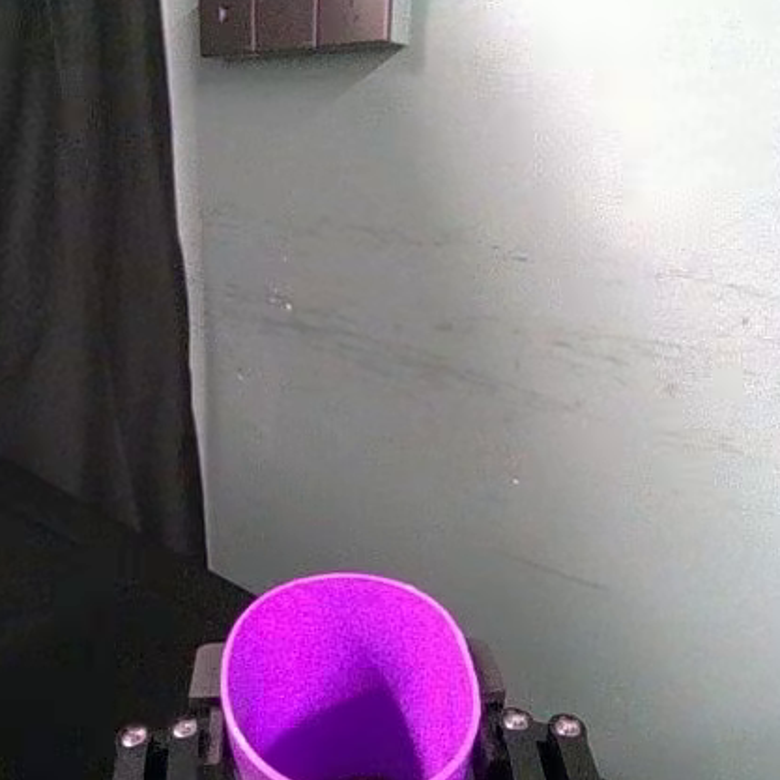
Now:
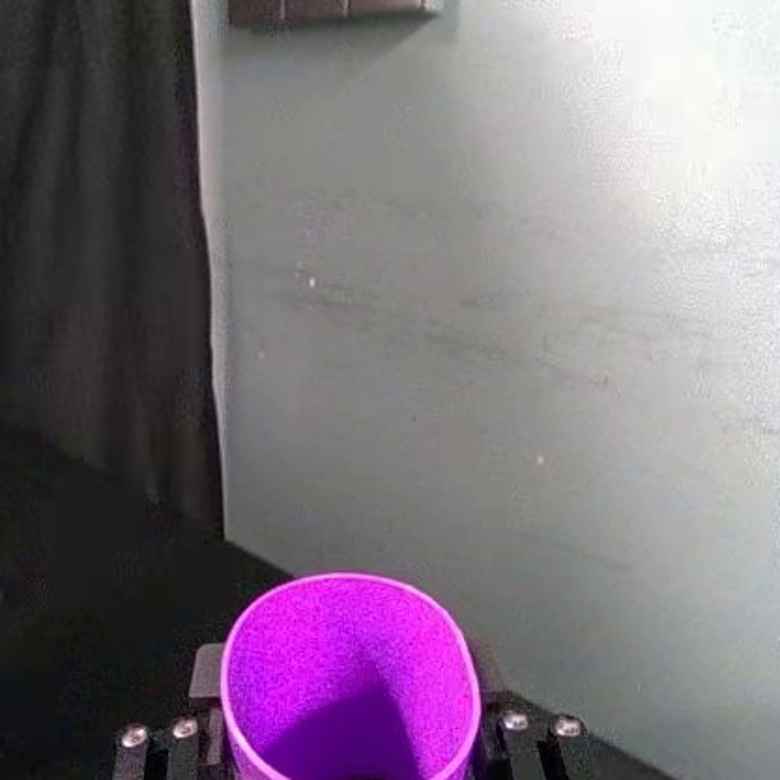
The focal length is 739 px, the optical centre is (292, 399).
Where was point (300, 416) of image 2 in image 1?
[280, 440]
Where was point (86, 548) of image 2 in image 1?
[63, 582]
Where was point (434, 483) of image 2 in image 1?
[414, 506]
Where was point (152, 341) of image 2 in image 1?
[131, 368]
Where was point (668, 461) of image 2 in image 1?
[642, 483]
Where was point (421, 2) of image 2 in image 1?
[388, 35]
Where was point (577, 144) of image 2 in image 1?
[544, 172]
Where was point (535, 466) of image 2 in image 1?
[512, 489]
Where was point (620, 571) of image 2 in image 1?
[598, 592]
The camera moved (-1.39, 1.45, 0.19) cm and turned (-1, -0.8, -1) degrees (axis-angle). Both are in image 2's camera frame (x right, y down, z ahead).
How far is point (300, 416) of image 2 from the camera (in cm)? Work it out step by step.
Match in image 1: (280, 440)
Lens distortion: small
With the camera's turn undone = (280, 440) rotated by (1, 0.8, 1) degrees = (290, 427)
Parallax in y = 427 − 416 = 11 px
Pixels from centre = 427 − 399 = 28 px
Depth = (focal length × move down − pixels from centre × move ahead) / parallax = (739 × 1.45 − 28 × 0.19) / 11 = (1071.55 − 5.32) / 11 = 1066.23 / 11 = 96.9 cm
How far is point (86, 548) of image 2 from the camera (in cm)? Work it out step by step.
Match in image 1: (63, 582)
Lens distortion: small
With the camera's turn undone = (63, 582) rotated by (1, 0.8, 1) degrees = (72, 564)
Parallax in y = 564 − 548 = 16 px
Pixels from centre = 564 − 399 = 165 px
Depth = (focal length × move down − pixels from centre × move ahead) / parallax = (739 × 1.45 − 165 × 0.19) / 16 = (1071.55 − 31.35) / 16 = 1040.2 / 16 = 65.0 cm
